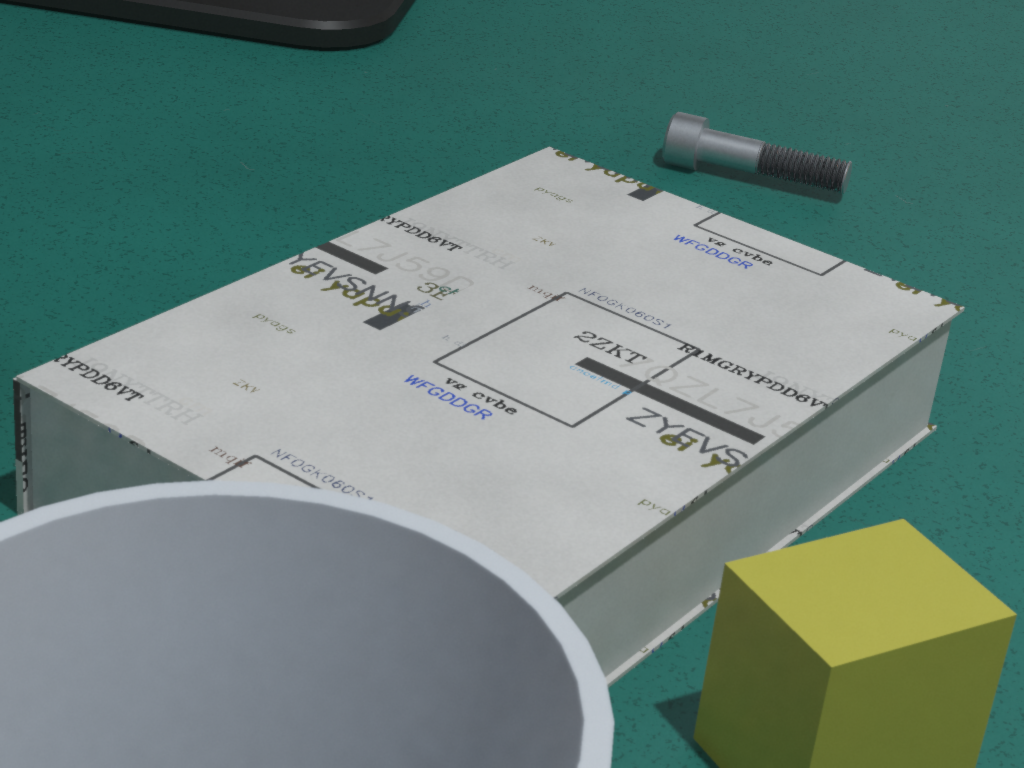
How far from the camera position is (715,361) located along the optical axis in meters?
0.413

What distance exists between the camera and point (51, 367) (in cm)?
38.5

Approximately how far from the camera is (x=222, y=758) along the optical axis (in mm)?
243

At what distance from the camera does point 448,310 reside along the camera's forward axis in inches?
16.59

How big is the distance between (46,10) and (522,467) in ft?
1.132

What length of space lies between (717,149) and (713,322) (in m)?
0.156

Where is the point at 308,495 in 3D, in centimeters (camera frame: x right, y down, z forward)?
(-2.4, 1.3, 23.0)

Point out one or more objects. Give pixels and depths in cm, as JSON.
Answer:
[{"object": "block", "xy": [852, 656], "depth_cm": 31.8}]

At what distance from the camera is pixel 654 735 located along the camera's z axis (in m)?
0.356

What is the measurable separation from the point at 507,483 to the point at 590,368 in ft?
0.161

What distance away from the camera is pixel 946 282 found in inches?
20.96

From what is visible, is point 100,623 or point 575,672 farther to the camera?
point 100,623

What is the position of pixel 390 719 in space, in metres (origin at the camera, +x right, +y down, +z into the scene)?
(-0.014, 0.040, 0.236)

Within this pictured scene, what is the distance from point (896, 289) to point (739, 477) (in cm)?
9.0

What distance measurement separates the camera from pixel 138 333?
1.312 ft

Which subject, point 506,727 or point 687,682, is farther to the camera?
point 687,682

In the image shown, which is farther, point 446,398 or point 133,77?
point 133,77

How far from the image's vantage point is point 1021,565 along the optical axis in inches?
16.38
